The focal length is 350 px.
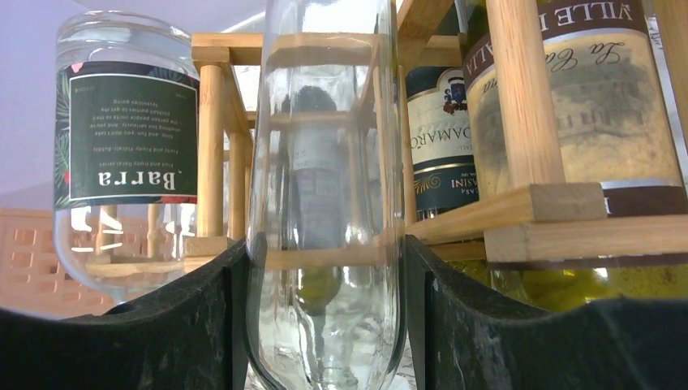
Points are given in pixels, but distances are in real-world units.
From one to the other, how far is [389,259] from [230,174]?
0.20m

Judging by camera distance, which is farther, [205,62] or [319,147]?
[205,62]

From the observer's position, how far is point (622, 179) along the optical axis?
11.3 cm

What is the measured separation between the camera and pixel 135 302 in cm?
8.0

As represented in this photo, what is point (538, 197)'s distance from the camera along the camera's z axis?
80 mm

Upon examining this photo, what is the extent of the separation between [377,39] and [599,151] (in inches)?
3.50

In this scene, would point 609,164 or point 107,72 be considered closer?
point 609,164

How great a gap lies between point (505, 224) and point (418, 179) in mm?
150

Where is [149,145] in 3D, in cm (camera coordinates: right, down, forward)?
(-11.0, -2.9, 19.7)

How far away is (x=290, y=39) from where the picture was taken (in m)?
0.14

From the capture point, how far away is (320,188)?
0.393 ft

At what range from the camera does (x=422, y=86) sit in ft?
0.78

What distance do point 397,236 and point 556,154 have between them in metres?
0.06

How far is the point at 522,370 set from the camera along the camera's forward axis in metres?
0.05

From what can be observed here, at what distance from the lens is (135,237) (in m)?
0.19

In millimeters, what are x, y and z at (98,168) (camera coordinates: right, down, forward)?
(-133, -15, 187)

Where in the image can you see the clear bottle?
(324, 187)

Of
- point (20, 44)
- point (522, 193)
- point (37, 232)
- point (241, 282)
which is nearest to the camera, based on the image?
point (522, 193)
